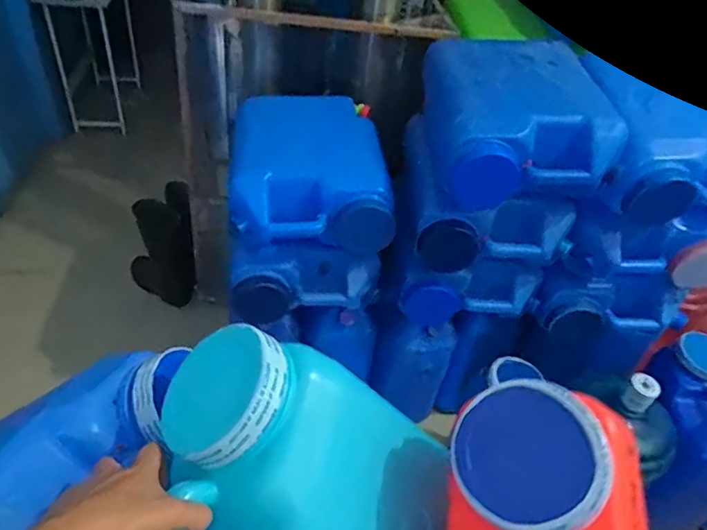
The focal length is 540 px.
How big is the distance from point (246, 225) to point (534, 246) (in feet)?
1.889

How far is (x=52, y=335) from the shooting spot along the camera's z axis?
1.556 meters

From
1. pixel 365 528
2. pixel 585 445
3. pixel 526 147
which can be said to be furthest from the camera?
pixel 526 147

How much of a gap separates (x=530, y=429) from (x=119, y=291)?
1.379m

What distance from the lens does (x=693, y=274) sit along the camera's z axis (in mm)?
1124

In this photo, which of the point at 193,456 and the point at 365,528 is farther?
the point at 365,528

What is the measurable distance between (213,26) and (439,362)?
3.239ft

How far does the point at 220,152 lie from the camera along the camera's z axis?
1569 millimetres

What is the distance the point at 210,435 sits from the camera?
43.2 centimetres

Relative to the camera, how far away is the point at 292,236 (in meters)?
1.085

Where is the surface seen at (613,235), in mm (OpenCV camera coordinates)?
(521, -59, 1092)

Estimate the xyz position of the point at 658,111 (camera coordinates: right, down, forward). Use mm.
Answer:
(589, -297, 1052)

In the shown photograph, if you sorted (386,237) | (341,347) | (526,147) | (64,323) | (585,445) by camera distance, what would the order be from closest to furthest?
(585,445) < (526,147) < (386,237) < (341,347) < (64,323)

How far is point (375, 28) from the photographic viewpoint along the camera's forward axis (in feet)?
4.249

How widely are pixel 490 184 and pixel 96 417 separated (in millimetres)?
730

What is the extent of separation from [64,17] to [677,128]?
254.0 cm

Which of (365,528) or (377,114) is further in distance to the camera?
(377,114)

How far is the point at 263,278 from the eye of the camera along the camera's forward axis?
1.137 metres

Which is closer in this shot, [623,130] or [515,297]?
[623,130]

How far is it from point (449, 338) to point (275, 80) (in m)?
0.816

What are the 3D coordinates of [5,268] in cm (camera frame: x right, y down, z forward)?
(-113.2, 1.2, 177.3)

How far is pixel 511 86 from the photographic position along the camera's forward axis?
1030 millimetres

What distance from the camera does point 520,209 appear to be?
1072 mm
